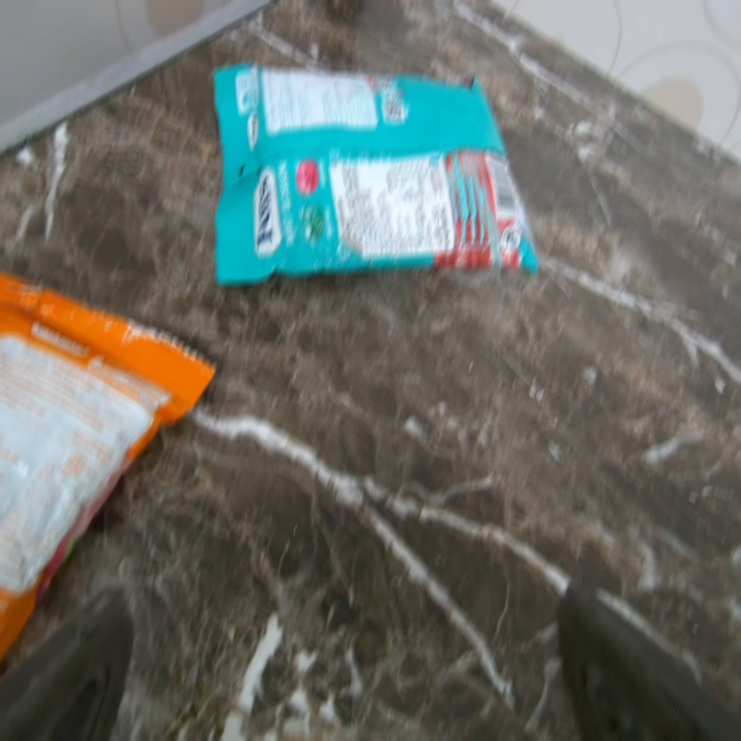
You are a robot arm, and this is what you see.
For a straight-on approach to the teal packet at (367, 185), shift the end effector 1.2 cm right and 6.6 cm up.
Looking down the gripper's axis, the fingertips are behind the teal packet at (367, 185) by 16.9 cm.
